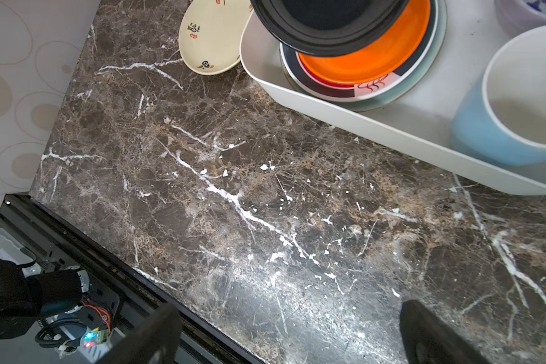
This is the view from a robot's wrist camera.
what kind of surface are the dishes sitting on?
they're on a dark brown marble-look countertop with white veins.
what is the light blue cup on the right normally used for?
it's normally used for holding drinks.
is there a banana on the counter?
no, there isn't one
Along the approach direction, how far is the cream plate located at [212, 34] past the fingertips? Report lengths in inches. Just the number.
15.2
